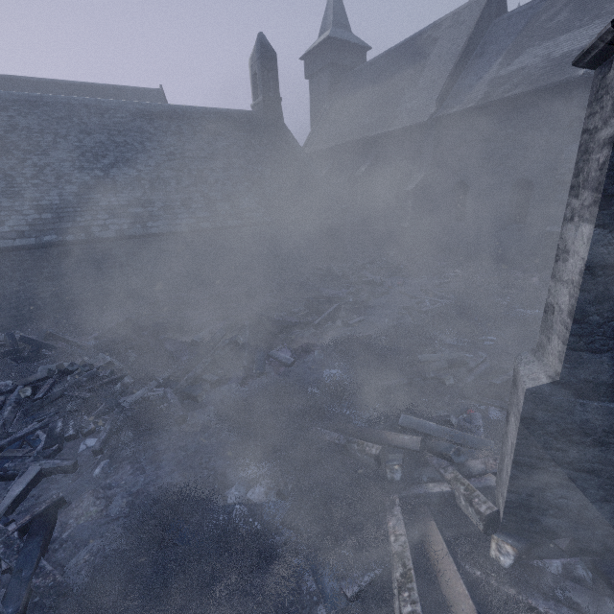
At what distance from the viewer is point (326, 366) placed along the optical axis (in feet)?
24.3

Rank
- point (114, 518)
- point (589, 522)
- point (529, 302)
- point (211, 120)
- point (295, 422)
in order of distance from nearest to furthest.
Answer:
1. point (589, 522)
2. point (114, 518)
3. point (295, 422)
4. point (529, 302)
5. point (211, 120)

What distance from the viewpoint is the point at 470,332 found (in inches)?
305

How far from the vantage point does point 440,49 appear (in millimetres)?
17016

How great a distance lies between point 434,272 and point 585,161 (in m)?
12.8

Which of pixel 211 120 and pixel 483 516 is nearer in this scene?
pixel 483 516

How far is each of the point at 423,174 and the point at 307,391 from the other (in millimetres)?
14857

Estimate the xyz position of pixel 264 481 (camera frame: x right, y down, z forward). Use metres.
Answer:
(-0.62, 2.53, 4.46)

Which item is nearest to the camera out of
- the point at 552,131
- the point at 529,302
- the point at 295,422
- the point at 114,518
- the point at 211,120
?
the point at 114,518

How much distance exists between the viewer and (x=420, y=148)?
1650 cm

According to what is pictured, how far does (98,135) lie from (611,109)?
1821 cm

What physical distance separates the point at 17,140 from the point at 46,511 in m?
15.5

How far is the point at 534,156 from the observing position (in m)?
12.5

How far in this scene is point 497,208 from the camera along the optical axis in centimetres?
1418

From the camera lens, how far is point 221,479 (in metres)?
4.51

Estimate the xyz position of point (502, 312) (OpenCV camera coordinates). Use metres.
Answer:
(5.72, 0.15, 8.99)

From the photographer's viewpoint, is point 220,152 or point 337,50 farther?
point 337,50

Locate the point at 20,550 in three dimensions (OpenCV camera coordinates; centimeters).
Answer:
(-339, 288, 363)

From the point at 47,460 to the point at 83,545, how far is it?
1.84 m

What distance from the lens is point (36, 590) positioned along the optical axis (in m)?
3.22

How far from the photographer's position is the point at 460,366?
6.65 m

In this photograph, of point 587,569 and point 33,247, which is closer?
point 587,569

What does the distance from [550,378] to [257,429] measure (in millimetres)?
4227
